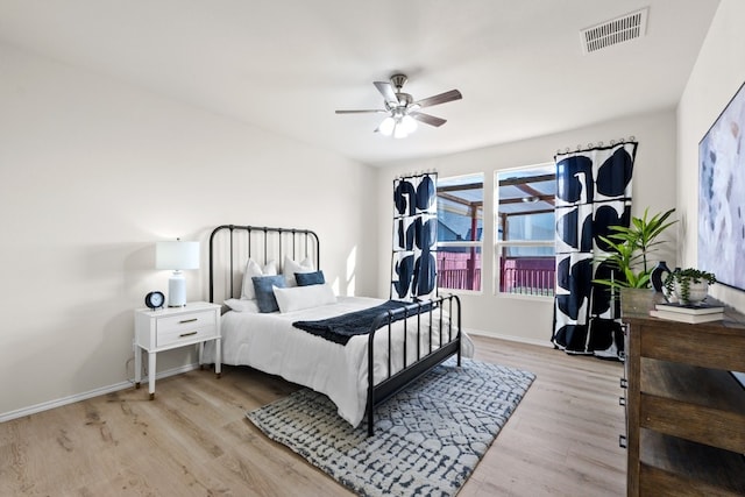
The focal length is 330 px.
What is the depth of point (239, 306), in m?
3.408
